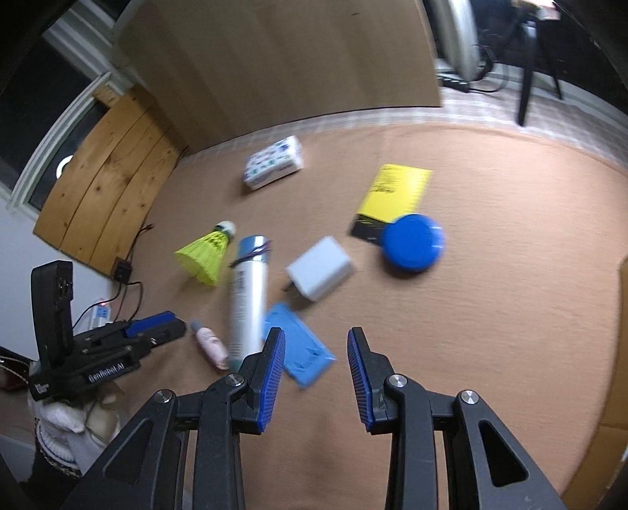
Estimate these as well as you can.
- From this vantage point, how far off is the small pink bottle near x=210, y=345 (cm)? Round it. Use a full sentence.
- The range from the camera to the small pink bottle near x=210, y=345 is 22cm.
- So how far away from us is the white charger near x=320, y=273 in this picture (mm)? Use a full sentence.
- From where the picture was taken, the white charger near x=320, y=273 is about 193mm away.
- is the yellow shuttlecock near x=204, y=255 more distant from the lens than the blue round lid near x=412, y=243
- Yes.
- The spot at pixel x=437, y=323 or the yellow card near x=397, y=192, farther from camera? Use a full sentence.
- Given the spot at pixel x=437, y=323 and the yellow card near x=397, y=192, the farther one from the lens is the yellow card near x=397, y=192.
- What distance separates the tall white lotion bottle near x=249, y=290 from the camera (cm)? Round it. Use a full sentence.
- From where the picture was taken, the tall white lotion bottle near x=249, y=290 is about 22cm away.
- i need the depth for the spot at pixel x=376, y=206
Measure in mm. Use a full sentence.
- The camera is separated from the spot at pixel x=376, y=206 by 218mm.
